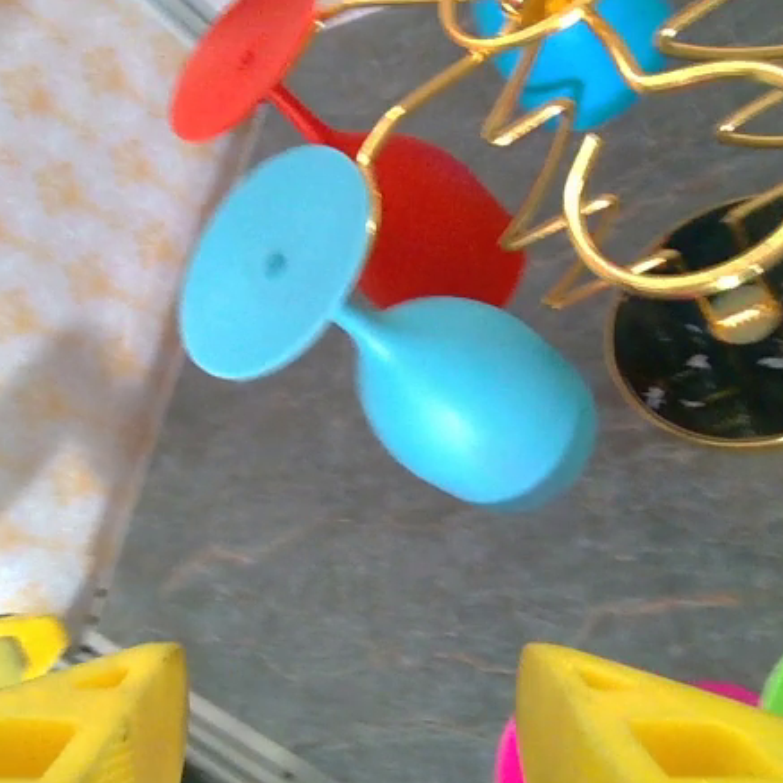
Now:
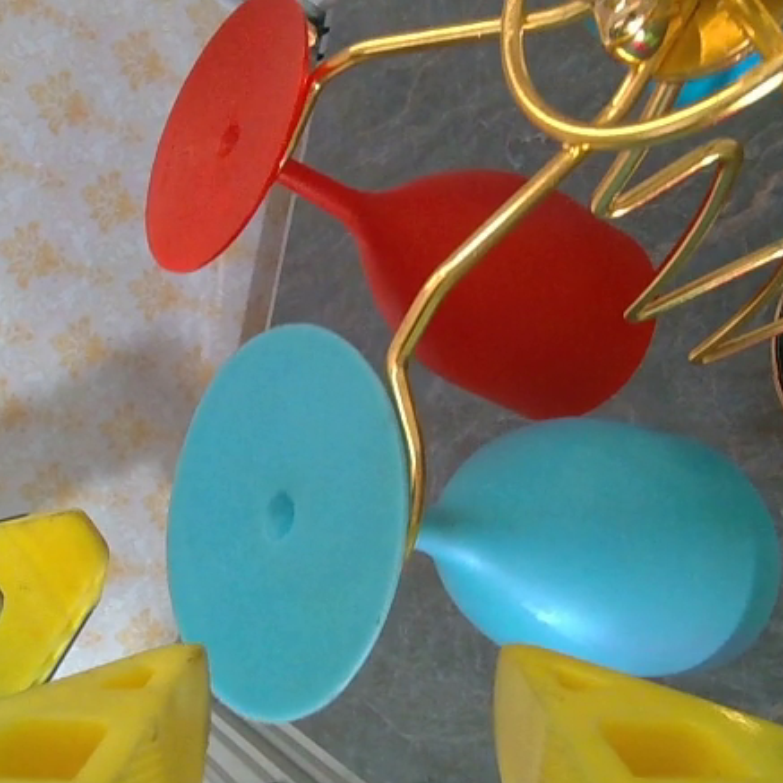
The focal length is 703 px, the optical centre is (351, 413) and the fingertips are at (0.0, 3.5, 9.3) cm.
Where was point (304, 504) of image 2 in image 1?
[292, 257]
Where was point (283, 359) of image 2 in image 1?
[286, 173]
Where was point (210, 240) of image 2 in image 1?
[227, 116]
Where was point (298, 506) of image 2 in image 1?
[287, 258]
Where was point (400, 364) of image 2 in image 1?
[371, 158]
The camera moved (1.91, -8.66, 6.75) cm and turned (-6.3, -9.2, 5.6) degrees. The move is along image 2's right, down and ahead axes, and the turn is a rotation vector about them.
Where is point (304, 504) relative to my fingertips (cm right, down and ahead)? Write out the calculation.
In image 1: (292, 257)
Lens distortion: small
Without the rotation = (292, 257) rotated by (6.3, 9.2, -5.6) degrees = (386, 175)
Disparity in y = 175 - 504 = -329 px
Pixels from centre = 175 - 413 = -238 px
Depth = (focal length × move down - pixels from centre × move ahead) / disparity = (703 × (-8.66) - (-238) × 6.75) / (-329) = (-6087.98 - (-1606.5)) / (-329) = -4481.48 / (-329) = 13.6 cm
Right of the camera = (x - centre x) × depth / focal length = (304 - 351) × 13.6 / 703 = -0.9 cm
Down from the camera = (y - centre y) × depth / focal length = (504 - 413) × 13.6 / 703 = 1.8 cm
Offset = (right, down, depth) - fingertips = (-0.9, 1.8, 13.6) - (0.0, 3.5, 9.3) = (-0.9, -1.7, 4.3) cm
Between the fingers? no
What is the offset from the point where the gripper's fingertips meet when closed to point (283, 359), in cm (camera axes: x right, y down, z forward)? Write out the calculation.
In image 1: (286, 173)
Lens distortion: small
Without the rotation = (286, 173) rotated by (6.3, 9.2, -5.6) degrees = (371, 87)
Disparity in y = 87 - 359 = -272 px
Pixels from centre = 87 - 413 = -326 px
Depth = (focal length × move down - pixels from centre × move ahead) / disparity = (703 × (-8.66) - (-326) × 6.75) / (-272) = (-6087.98 - (-2200.5)) / (-272) = -3887.48 / (-272) = 14.3 cm
Right of the camera = (x - centre x) × depth / focal length = (283 - 351) × 14.3 / 703 = -1.4 cm
Down from the camera = (y - centre y) × depth / focal length = (359 - 413) × 14.3 / 703 = -1.1 cm
Offset = (right, down, depth) - fingertips = (-1.4, -1.1, 14.3) - (0.0, 3.5, 9.3) = (-1.4, -4.6, 5.0) cm
Between the fingers? no
